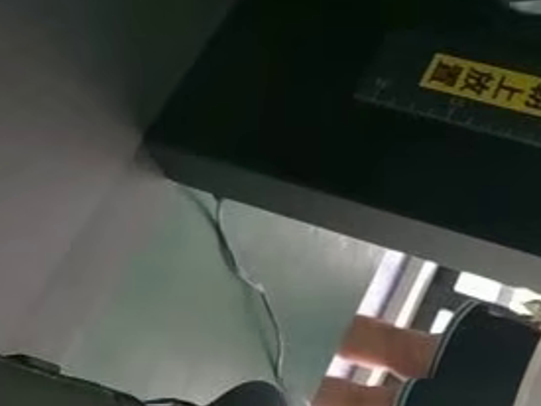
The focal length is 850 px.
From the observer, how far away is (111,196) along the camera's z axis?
40.2 cm

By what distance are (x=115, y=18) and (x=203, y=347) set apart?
0.850ft

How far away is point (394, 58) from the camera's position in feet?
1.285

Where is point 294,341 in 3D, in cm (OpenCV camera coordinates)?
(2.1, 11.3, 68.9)

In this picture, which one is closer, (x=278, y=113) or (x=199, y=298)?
(x=278, y=113)

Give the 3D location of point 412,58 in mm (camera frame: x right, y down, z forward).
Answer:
(66, -67, 389)

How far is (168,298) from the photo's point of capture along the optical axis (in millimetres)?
516

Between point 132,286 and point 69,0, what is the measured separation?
181 mm

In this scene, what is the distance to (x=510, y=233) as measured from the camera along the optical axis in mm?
329

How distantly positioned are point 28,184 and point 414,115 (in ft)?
0.534

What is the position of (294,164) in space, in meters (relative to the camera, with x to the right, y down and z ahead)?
(0.012, -0.017, 0.377)

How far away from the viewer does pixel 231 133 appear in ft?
1.303

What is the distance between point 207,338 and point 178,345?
3.4cm

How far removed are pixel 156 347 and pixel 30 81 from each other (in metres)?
0.223

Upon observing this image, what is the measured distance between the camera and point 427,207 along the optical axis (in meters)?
0.346

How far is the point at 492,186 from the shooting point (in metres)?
0.342

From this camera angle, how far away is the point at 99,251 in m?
0.405

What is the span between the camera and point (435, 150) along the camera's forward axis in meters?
0.359

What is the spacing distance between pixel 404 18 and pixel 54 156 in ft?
0.560
